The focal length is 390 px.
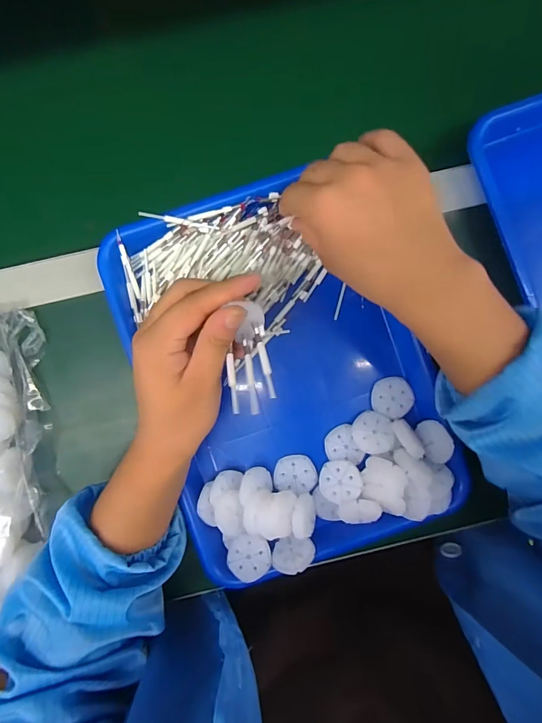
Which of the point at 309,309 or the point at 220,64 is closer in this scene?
the point at 309,309

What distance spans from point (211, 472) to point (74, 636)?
15.3cm

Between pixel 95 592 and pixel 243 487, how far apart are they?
0.430 feet

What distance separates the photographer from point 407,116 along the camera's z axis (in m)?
0.689

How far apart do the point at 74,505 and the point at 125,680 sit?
0.452ft

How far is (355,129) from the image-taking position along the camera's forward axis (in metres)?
0.735

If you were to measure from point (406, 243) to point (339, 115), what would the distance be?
0.614 meters

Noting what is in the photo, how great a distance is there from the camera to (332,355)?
0.377m

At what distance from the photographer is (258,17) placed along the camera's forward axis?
0.658m

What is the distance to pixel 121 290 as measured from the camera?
1.149 feet

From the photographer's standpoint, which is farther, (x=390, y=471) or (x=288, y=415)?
(x=288, y=415)

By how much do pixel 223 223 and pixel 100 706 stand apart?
377 mm

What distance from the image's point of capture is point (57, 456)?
0.369 metres

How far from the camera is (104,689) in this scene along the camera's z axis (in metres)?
0.288

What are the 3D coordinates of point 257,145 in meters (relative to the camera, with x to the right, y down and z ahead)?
(-0.027, -0.430, 0.789)

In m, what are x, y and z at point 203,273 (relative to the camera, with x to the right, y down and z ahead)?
(-0.060, -0.078, 0.351)

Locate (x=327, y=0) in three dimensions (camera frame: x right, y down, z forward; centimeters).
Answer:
(9.0, -57.6, 63.2)

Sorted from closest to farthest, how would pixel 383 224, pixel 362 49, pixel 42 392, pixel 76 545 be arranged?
1. pixel 383 224
2. pixel 76 545
3. pixel 42 392
4. pixel 362 49

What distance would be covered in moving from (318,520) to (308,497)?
0.99 inches

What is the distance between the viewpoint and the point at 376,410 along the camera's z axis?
369 millimetres

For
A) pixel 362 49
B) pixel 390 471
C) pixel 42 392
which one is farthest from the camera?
pixel 362 49

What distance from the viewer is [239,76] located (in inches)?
28.51

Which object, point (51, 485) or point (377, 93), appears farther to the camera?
point (377, 93)
